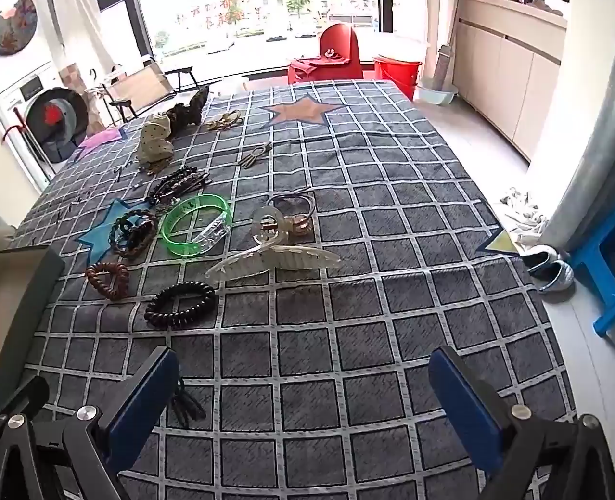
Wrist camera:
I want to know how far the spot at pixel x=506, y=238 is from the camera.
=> 0.249 m
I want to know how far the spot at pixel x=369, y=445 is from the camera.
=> 0.154 m
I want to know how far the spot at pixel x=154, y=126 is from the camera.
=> 0.387 m
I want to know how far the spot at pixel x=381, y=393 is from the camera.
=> 0.176 m
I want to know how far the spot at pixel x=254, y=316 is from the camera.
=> 0.222 m
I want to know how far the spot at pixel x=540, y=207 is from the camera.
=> 0.994 m
